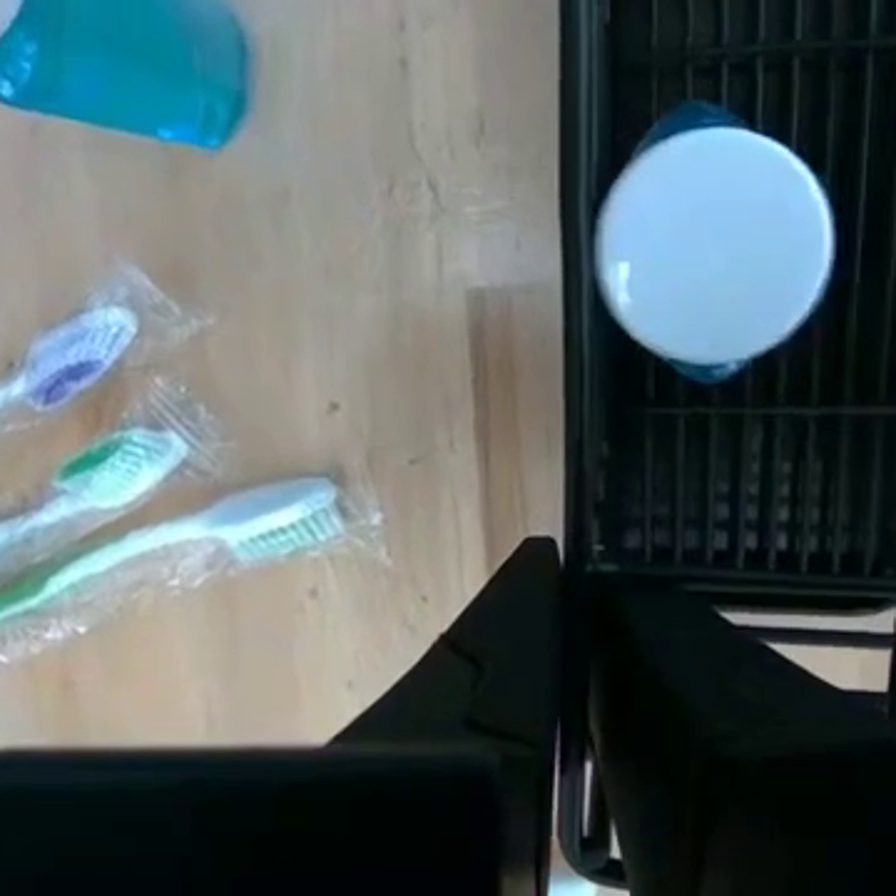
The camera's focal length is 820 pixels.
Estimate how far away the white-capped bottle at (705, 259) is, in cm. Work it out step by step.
Real size ~ 2.2 cm
Endpoints: (647, 347), (781, 146)
Size in pixels = sqrt((781 - 647)**2 + (347 - 146)**2) = 242 px
Distance from the camera = focal length * real size / size in pixels = 820 * 2.2 / 242 = 7.5 cm
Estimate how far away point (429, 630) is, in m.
0.21
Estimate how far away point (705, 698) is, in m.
0.06
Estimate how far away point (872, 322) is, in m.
0.16
